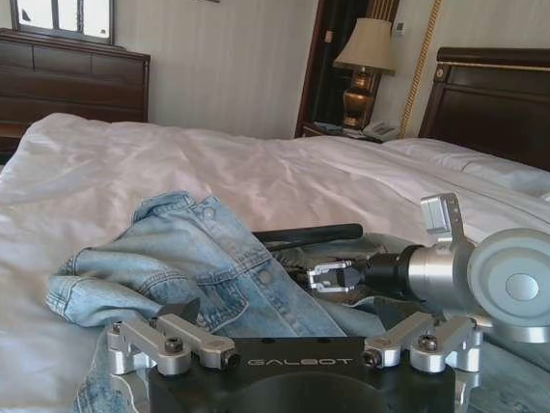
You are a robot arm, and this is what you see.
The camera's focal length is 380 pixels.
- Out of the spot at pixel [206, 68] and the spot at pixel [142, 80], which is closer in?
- The spot at pixel [142, 80] is nearer.
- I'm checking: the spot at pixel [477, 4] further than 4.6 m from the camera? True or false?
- False
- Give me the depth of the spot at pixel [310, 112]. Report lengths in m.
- The camera is 3.71 m from the spot at pixel [310, 112].
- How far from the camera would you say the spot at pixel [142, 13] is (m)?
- The depth is 2.92 m.
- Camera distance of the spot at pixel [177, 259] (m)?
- Somewhere near 0.50 m.
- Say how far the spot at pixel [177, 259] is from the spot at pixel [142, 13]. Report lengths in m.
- I'd say 3.01 m.
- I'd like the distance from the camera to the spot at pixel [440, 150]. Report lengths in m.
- Looks like 1.83 m.
